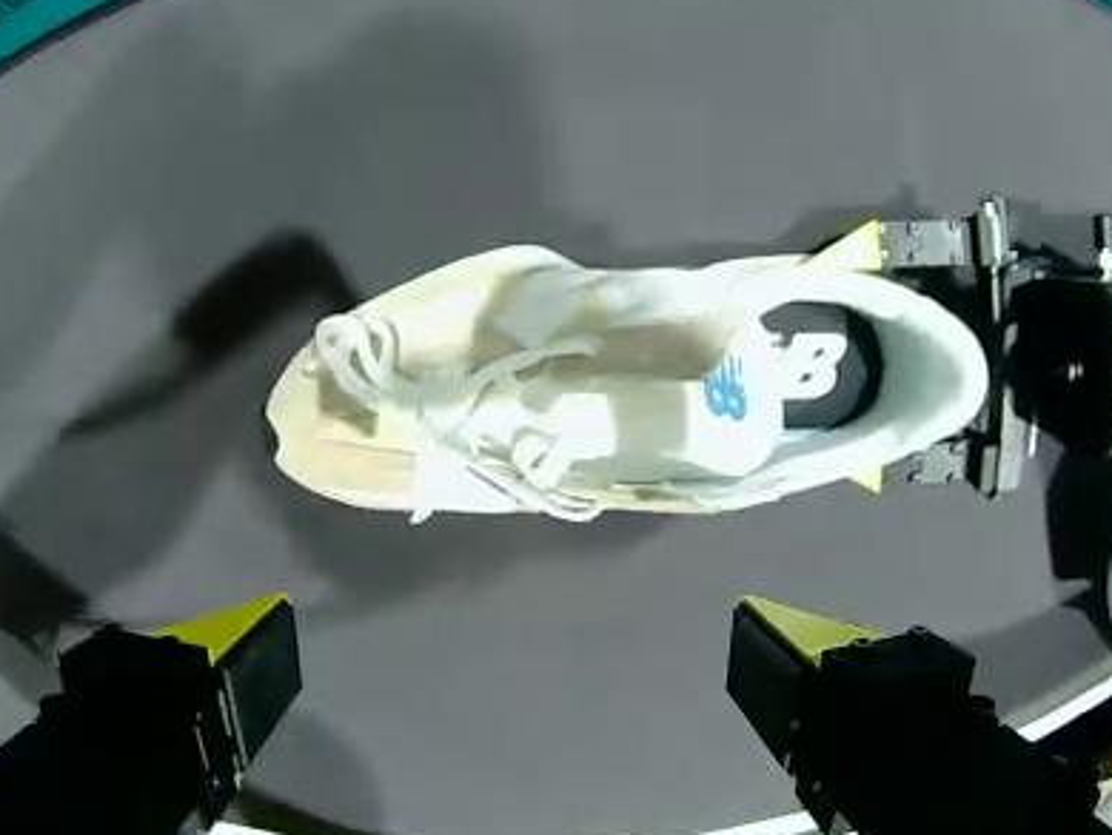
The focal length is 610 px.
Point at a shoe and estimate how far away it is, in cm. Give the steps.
Pixel: (520, 380)
Opposite edges: (627, 272), (627, 508)
Apparent size = 508 - 272 = 236 px
Actual size: about 8.3 cm
Depth = focal length * actual size / apparent size = 610 * 8.3 / 236 = 21.5 cm
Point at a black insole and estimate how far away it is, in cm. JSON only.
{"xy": [831, 357], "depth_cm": 24.3}
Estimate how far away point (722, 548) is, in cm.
30.4
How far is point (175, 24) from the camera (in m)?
0.252
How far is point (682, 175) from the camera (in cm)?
27.0
